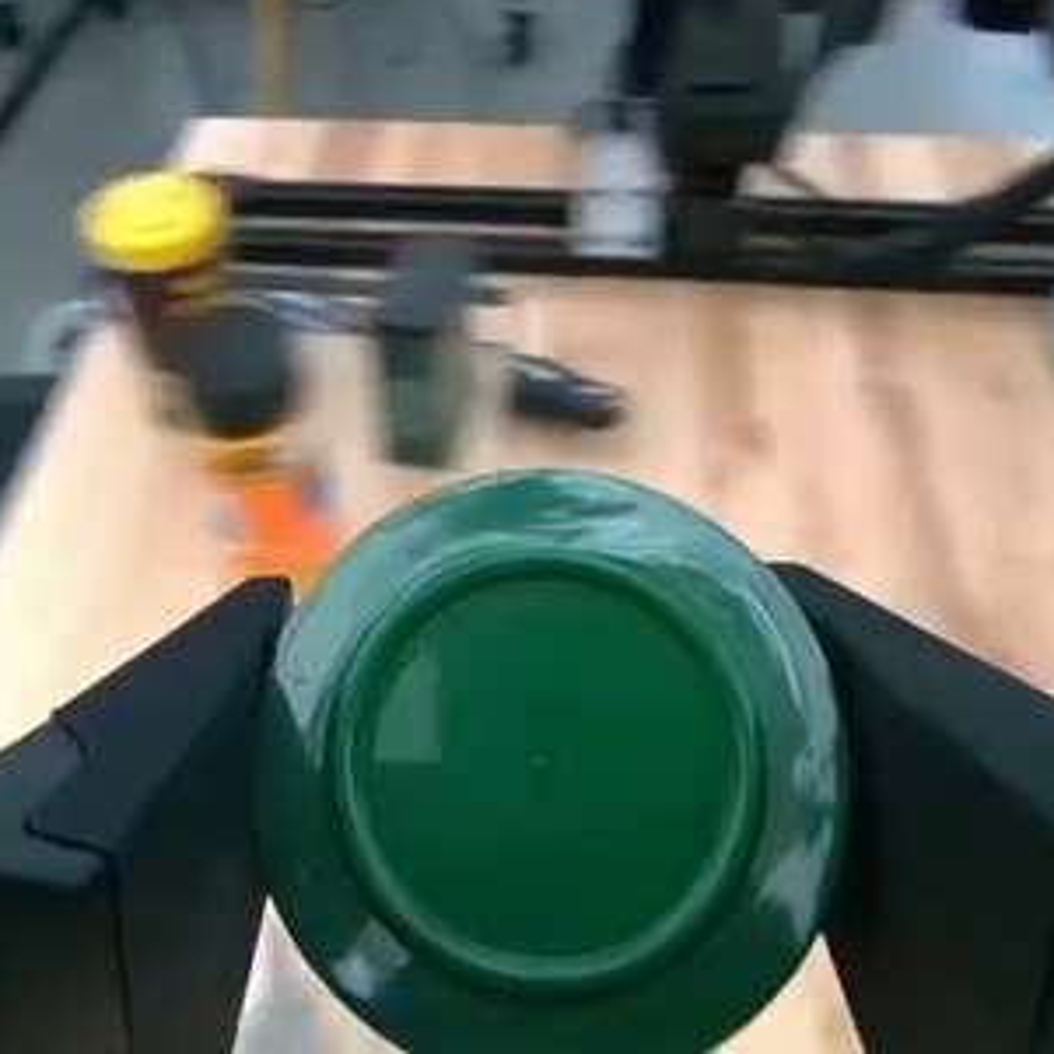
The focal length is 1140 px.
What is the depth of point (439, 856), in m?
0.078
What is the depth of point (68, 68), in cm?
253.5
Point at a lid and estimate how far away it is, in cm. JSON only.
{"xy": [152, 218], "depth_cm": 44.2}
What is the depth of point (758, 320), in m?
0.763
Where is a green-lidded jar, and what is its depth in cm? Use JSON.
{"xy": [558, 796], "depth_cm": 7.8}
